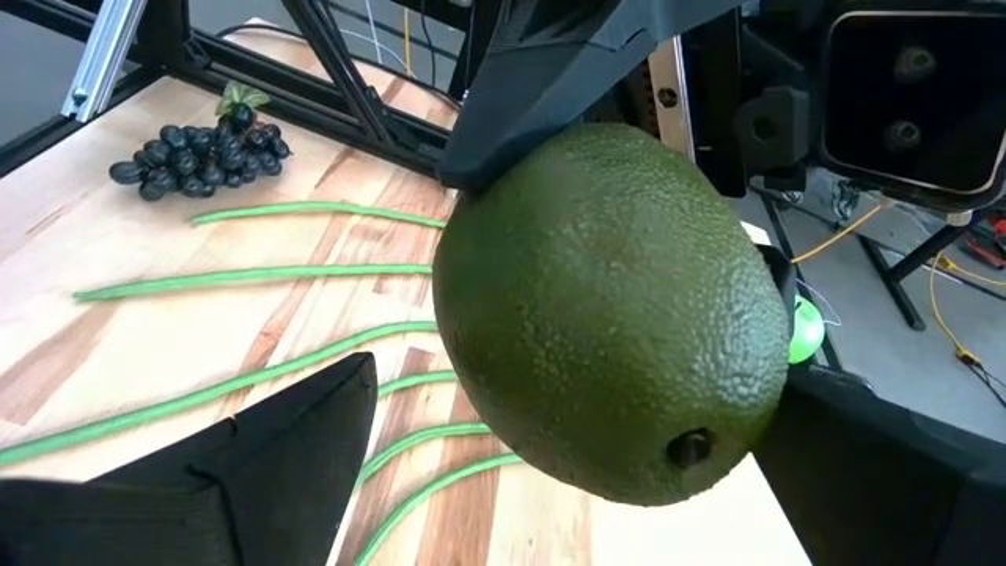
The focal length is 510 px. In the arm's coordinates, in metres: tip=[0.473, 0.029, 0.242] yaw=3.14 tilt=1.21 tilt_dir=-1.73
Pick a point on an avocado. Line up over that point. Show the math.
Avocado: at (613, 323)
Spot straight below the gripper: (561, 368)
Offset right in the picture ≈ -0.009 m, after correcting for the viewing angle (in raw pixels, the point is right of the landing spot)
Offset up in the picture ≈ -0.018 m, after correcting for the viewing angle (in raw pixels, the point is above the landing spot)
Picture right, in the arm's axes = (cos(yaw), sin(yaw)) = (cos(3.14), sin(3.14)) = (-1.000, 0.002)
Picture up, in the arm's axes = (-sin(yaw), cos(yaw)) = (-0.002, -1.000)
Move = offset right · picture right + offset up · picture up = -0.009 · (-1.000, 0.002) + (-0.018) · (-0.002, -1.000) = (0.009, 0.018) m
Goal = tip + move = (0.473, 0.029) + (0.009, 0.018) = (0.482, 0.047) m
Length of the move = √(0.009² + 0.018²) = 0.02012 m
Already lined up (within 0.02 m)? 0.02012 ≥ 0.02, so no
